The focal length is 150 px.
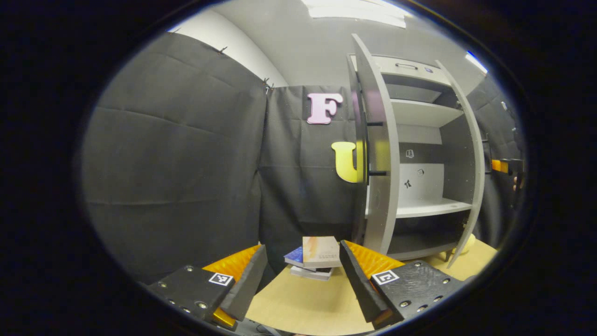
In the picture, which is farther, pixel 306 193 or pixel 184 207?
pixel 306 193

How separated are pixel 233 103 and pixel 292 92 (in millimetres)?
258

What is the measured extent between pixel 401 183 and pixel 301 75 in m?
1.319

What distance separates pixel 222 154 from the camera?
0.389 metres

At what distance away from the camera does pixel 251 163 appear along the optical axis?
1.595ft

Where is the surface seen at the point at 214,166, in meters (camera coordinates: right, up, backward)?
(-0.234, 0.010, -0.368)

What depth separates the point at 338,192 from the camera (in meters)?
0.487

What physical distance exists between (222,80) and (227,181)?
371 mm

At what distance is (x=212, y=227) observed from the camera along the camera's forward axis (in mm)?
360

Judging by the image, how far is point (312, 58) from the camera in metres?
0.897

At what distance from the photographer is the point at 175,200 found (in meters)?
0.263

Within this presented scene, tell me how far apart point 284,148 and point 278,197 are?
193 mm

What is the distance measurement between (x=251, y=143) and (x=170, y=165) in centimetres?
28.5

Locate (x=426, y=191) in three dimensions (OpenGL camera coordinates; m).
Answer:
(0.650, -0.124, -0.547)

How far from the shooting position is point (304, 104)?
0.525 m

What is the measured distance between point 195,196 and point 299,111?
1.551 feet

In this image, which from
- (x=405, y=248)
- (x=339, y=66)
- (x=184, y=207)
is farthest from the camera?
(x=339, y=66)

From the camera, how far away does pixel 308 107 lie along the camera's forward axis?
520 mm

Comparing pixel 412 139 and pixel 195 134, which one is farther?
pixel 412 139

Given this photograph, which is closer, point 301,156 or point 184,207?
point 184,207

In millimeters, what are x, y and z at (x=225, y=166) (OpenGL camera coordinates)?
(-214, 11, -404)

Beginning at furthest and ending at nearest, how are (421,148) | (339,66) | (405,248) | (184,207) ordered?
(339,66) > (421,148) > (405,248) > (184,207)

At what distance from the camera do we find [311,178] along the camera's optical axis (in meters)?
0.496
